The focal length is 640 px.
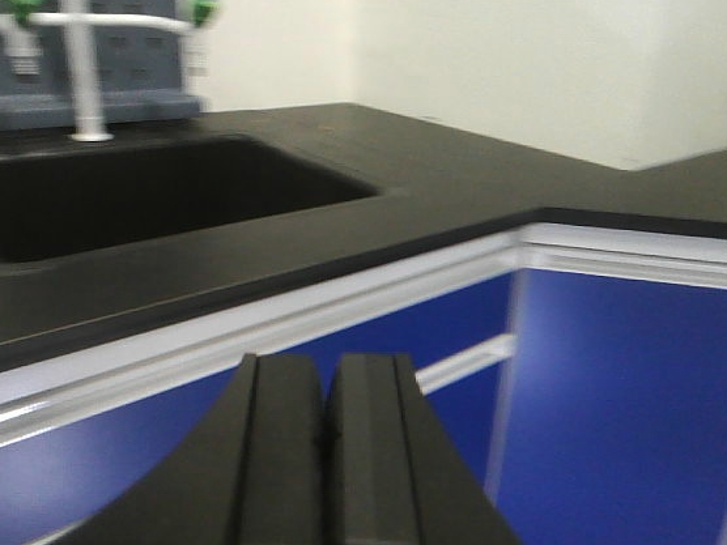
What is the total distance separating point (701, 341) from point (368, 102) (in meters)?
0.906

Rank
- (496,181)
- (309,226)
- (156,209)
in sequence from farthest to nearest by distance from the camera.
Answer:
(156,209), (496,181), (309,226)

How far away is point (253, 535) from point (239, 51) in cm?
135.2

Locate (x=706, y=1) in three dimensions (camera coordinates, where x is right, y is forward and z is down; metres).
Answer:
(0.548, 1.048, -0.434)

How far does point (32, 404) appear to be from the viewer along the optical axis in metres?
0.500

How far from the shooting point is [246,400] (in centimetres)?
10.9

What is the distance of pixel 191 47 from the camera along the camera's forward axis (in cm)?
120.7

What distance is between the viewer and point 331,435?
0.339 feet

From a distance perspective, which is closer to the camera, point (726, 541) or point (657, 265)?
point (657, 265)

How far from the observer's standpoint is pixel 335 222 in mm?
736

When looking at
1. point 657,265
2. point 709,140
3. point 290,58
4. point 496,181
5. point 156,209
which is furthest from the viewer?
point 290,58

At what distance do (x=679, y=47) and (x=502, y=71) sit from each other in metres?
0.296

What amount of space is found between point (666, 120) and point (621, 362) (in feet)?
1.393

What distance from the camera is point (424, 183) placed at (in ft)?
2.978

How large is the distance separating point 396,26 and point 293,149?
19.40 inches

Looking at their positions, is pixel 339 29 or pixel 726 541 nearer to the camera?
pixel 726 541

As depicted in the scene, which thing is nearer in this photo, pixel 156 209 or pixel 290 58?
pixel 156 209

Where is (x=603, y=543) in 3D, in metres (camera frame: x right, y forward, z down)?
(0.369, 1.052, 0.416)

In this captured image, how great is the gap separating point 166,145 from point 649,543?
0.973m

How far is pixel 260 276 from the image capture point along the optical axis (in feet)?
1.939

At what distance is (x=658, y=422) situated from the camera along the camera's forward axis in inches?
37.62

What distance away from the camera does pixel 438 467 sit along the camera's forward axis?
92 mm

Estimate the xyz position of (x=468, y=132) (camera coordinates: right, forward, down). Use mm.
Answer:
(205, 1259, -273)
